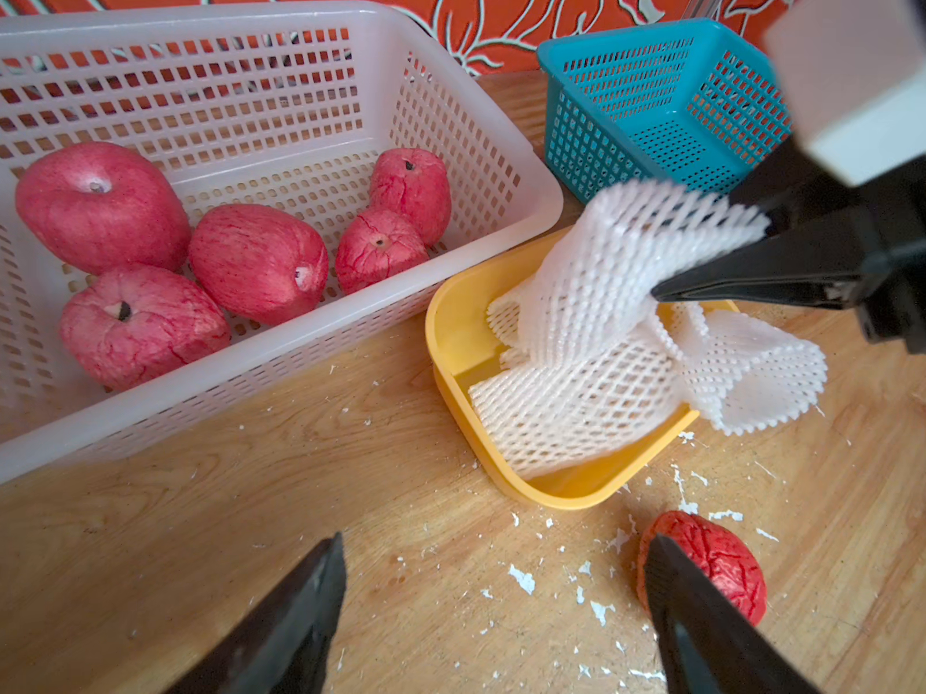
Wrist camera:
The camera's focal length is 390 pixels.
Prompt: Dragging the bare red apple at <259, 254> to the left in the image: toward the centre or away from the centre?
Response: Away from the centre.

Prompt: A card covers exactly one half of the image, left or right. Which half must it be if the part of the white basket at <263, 99> is hidden?
Response: Left.

